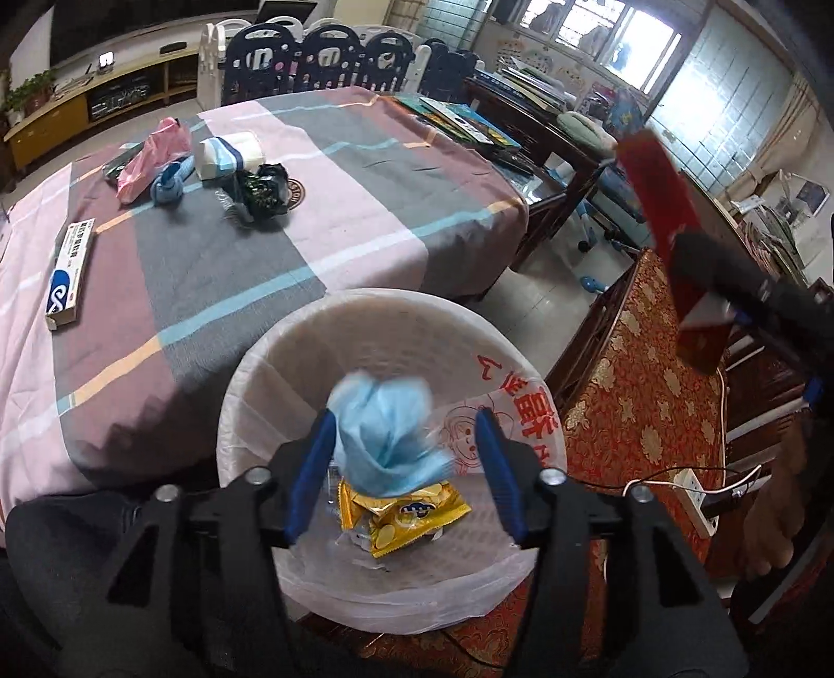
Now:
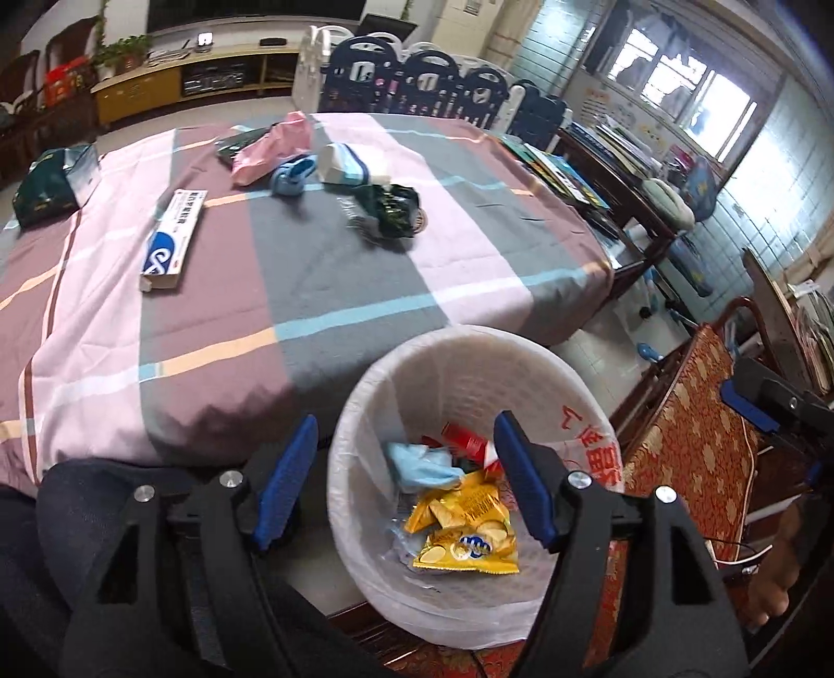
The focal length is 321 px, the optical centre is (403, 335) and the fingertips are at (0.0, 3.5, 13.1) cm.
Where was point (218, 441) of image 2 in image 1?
[132, 457]
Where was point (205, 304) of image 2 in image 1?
[101, 328]
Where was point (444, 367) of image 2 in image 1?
[332, 339]
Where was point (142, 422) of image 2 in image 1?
[67, 453]
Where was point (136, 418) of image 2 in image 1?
[62, 451]
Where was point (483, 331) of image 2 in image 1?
[365, 293]
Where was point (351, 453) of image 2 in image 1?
[236, 445]
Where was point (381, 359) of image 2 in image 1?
[255, 343]
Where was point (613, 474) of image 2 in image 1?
[548, 421]
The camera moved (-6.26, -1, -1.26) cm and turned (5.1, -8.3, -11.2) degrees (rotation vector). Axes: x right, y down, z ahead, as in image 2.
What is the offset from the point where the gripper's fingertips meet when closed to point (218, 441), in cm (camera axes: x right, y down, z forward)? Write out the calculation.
Same point in image 1: (132, 457)
Lens distortion: too large to triangulate
Depth by eye ≈ 20.8 cm
Right of the camera ≈ -14.3 cm
Down from the camera ≈ 8.2 cm
From the fingertips = (right, down, depth) - fingertips = (-14.3, 8.2, 20.8) - (0.0, 3.5, 13.1) = (-14.3, 4.7, 7.7) cm
Is that point where the fingertips would close? no
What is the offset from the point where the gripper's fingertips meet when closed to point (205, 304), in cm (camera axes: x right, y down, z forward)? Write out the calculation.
Same point in image 1: (101, 328)
Lens distortion: too large to triangulate
Depth by eye ≈ 24.0 cm
Right of the camera ≈ -17.2 cm
Down from the camera ≈ -2.7 cm
From the fingertips = (right, down, depth) - fingertips = (-17.2, -2.7, 24.0) - (0.0, 3.5, 13.1) = (-17.2, -6.2, 10.9) cm
Is that point where the fingertips would close? no
